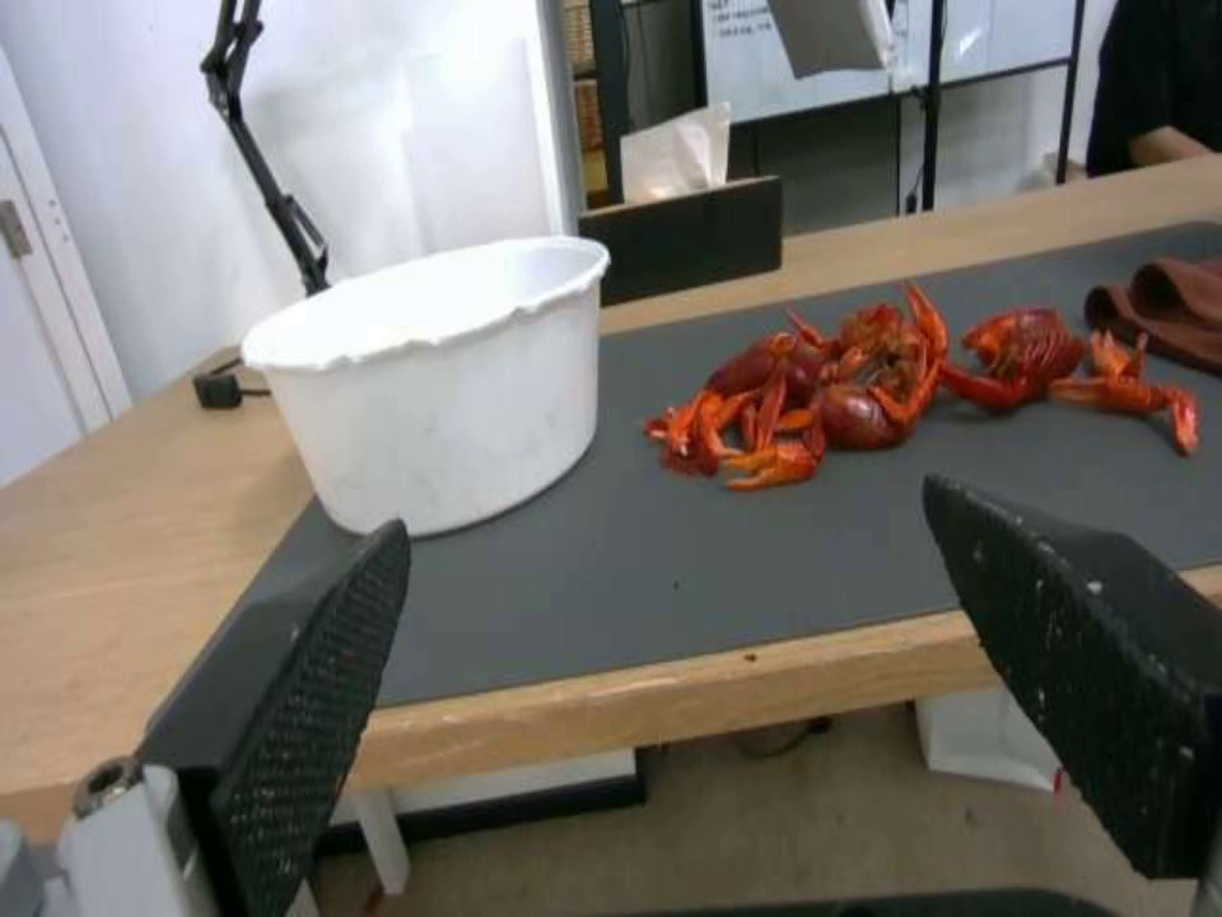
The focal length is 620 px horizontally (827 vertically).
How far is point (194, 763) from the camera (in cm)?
6.3
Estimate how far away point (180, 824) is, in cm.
6.0
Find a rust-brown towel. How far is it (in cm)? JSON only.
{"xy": [1172, 301], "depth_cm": 42.8}
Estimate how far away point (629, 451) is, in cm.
40.4
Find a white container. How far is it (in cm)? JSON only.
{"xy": [434, 380], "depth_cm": 32.5}
